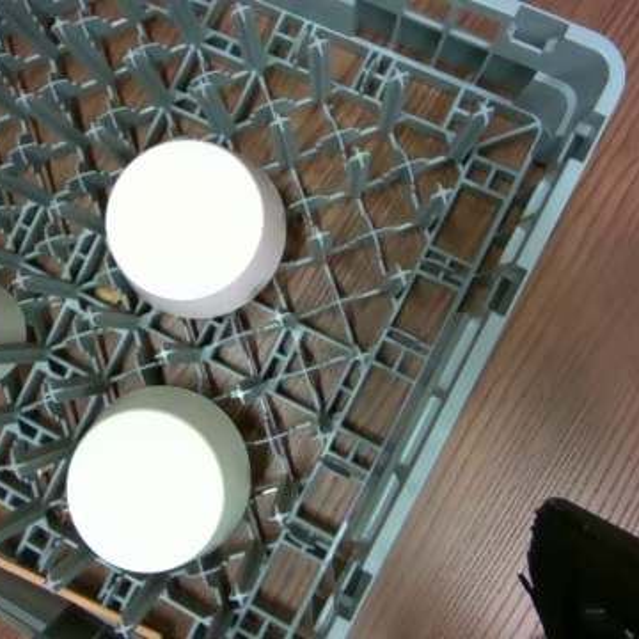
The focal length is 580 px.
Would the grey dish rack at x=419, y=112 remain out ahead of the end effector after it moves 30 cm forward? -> Yes.
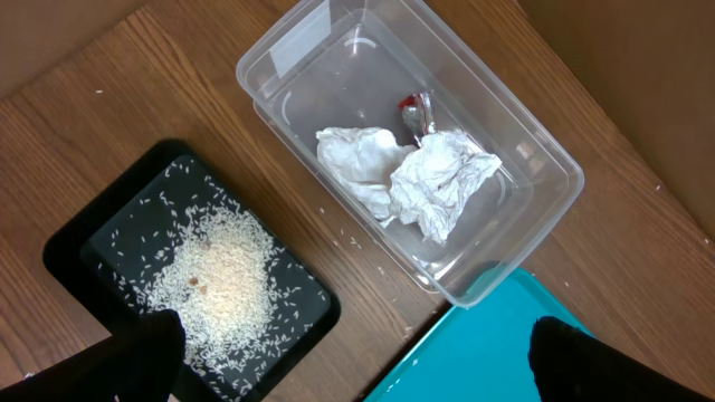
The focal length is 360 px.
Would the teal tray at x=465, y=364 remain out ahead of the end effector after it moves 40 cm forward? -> No.
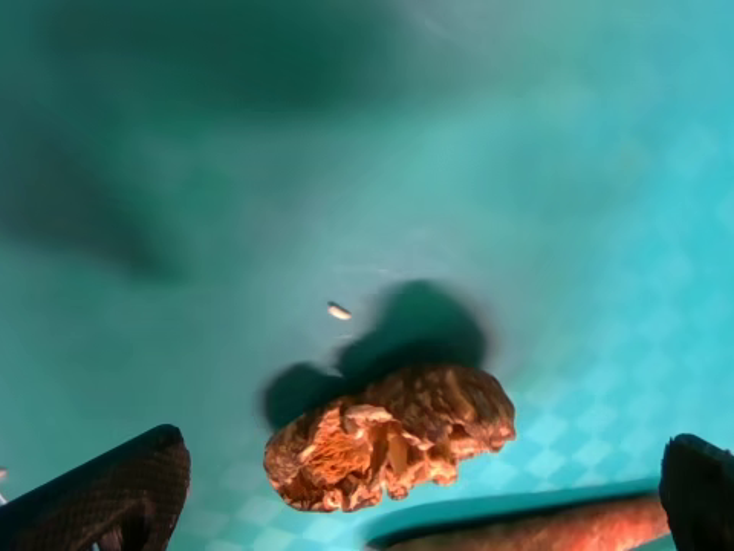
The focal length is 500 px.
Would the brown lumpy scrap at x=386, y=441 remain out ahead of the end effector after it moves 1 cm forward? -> Yes.
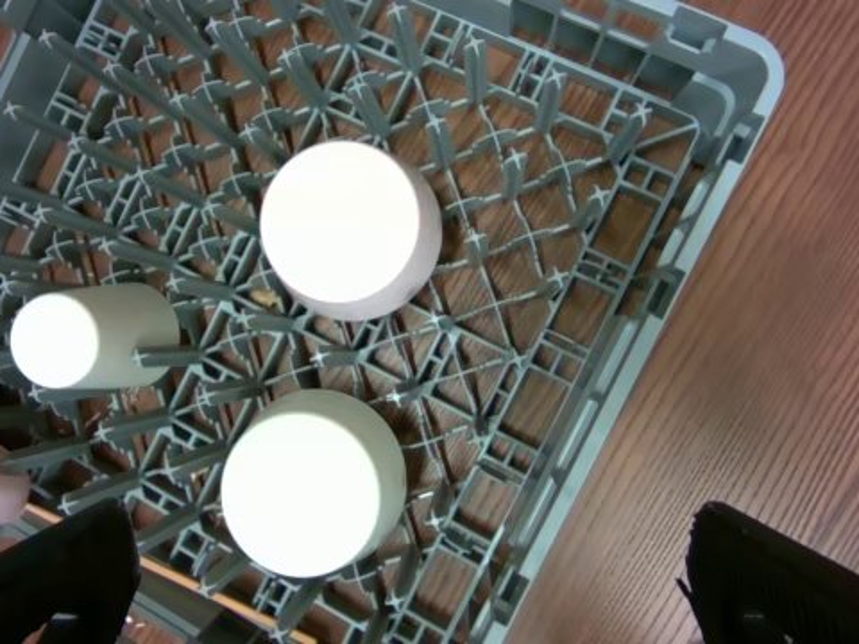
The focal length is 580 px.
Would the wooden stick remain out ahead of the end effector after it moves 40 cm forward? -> No.
